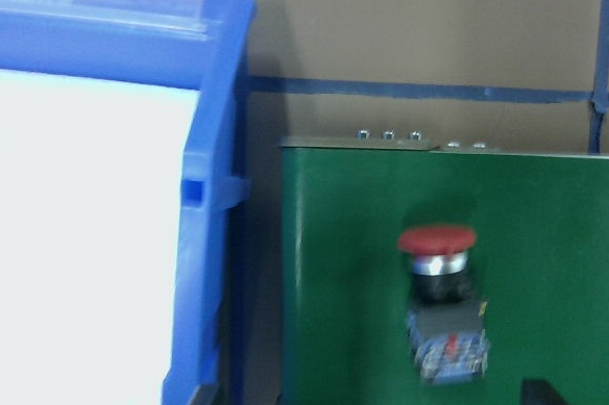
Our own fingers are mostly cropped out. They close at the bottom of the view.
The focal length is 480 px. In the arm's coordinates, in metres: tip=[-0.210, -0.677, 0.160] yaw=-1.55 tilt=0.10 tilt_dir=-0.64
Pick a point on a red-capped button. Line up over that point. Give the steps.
Red-capped button: at (429, 239)
Spot straight below the gripper: (343, 321)
Offset right in the image ≈ 0.045 m
Offset up in the image ≈ 0.044 m
Image right, in the arm's axes = (cos(yaw), sin(yaw)) = (cos(-1.55), sin(-1.55)) = (0.021, -1.000)
Image up, in the arm's axes = (-sin(yaw), cos(yaw)) = (1.000, 0.021)
Move = offset right · image right + offset up · image up = 0.045 · (0.021, -1.000) + 0.044 · (1.000, 0.021) = (0.045, -0.044) m
Target = tip + move = (-0.210, -0.677) + (0.045, -0.044) = (-0.165, -0.721) m
Distance to move = √(0.045² + (-0.044)²) = 0.063 m
Lined up already (within 0.02 m)? 0.063 ≥ 0.02, so no
